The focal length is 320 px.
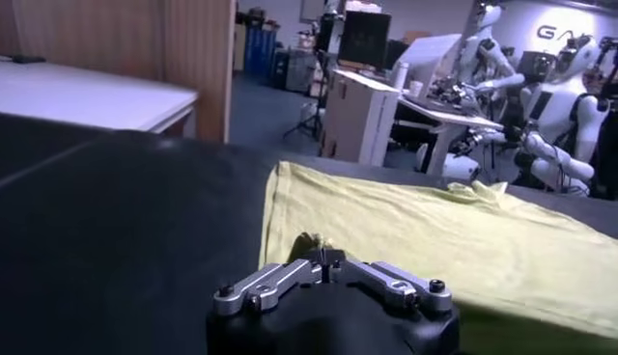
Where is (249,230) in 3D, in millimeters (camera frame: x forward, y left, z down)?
(390, 74, 63)

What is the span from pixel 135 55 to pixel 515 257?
56.99 inches

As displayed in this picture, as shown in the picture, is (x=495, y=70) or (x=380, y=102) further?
(x=495, y=70)

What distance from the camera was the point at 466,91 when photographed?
8.479ft

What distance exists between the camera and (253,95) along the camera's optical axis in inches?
200.18

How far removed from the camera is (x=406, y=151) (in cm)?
369.7

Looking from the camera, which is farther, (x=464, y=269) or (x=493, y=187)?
(x=493, y=187)

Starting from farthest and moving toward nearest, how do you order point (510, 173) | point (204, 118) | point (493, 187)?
1. point (510, 173)
2. point (204, 118)
3. point (493, 187)

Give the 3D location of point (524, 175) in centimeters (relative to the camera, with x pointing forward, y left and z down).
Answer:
(206.7, -141.4, -2.3)

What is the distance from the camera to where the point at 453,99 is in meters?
2.583

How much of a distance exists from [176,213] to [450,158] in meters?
2.845

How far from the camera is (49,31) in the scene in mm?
1205

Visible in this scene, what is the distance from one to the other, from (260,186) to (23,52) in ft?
4.416

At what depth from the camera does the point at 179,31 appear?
3.903 feet

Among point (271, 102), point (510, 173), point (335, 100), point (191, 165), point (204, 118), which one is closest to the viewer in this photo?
point (191, 165)

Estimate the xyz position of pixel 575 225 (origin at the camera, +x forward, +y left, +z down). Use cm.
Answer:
(54.9, -46.4, 8.1)

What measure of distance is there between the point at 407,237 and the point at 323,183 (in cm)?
16.8

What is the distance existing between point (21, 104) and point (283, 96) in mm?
4942

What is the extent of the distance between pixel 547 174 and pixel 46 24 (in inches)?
99.04

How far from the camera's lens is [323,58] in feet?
9.991

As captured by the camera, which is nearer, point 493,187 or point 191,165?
point 191,165

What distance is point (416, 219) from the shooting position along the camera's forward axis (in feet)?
1.560

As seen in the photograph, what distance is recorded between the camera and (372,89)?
122.0 centimetres
